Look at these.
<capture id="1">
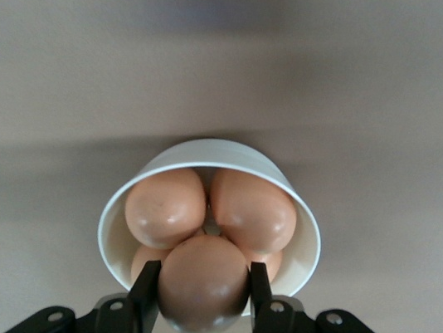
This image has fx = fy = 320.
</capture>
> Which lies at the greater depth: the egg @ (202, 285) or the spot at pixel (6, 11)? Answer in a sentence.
The more distant is the spot at pixel (6, 11).
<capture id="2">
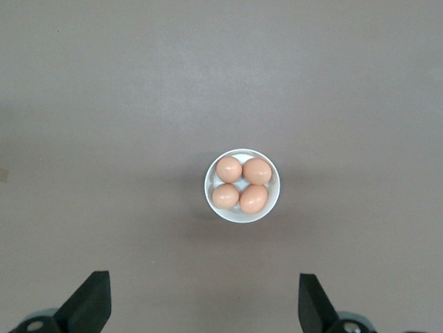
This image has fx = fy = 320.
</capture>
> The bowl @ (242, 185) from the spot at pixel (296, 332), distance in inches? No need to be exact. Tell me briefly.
Roughly 12 in in a straight line.
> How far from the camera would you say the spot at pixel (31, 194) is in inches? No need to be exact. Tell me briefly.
22 in, roughly.
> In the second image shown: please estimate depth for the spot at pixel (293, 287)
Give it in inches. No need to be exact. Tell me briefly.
About 23 in.
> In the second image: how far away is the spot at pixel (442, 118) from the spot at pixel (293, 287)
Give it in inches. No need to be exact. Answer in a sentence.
I get 16 in.
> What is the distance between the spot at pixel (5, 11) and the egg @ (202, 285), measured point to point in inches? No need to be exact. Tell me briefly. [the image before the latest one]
Estimated: 6 in.
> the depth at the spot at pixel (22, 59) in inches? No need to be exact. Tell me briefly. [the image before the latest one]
Around 7 in.
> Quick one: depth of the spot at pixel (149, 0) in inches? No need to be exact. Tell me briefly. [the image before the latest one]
6 in, roughly.
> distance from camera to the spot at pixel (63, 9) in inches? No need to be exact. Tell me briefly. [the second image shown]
Looks like 20 in.
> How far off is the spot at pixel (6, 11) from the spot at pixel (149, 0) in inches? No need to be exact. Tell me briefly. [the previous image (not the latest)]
Just about 3 in.
